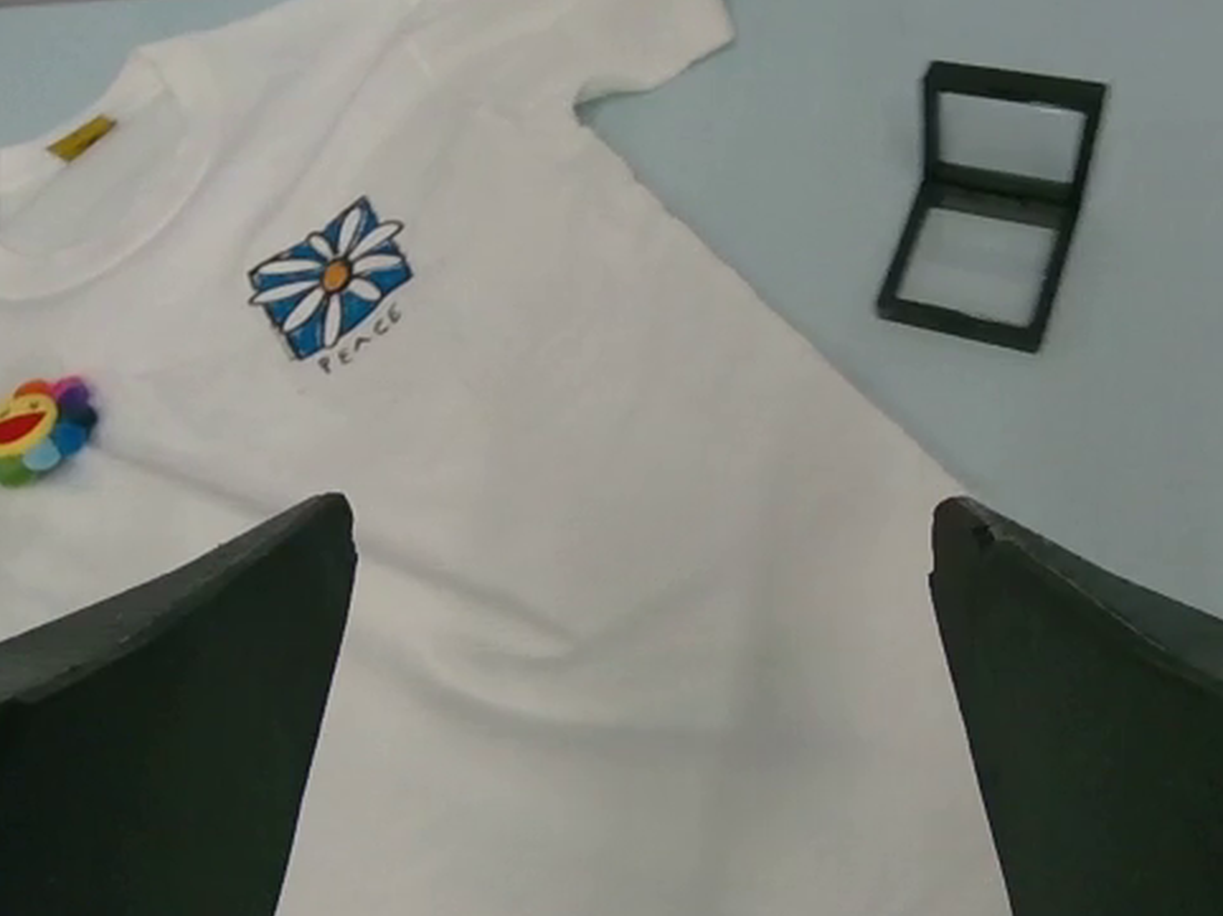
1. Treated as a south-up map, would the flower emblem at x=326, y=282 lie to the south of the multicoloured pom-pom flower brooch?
Yes
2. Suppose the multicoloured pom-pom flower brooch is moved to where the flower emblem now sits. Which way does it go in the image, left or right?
Right
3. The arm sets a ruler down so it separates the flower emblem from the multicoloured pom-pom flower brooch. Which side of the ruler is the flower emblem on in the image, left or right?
Right
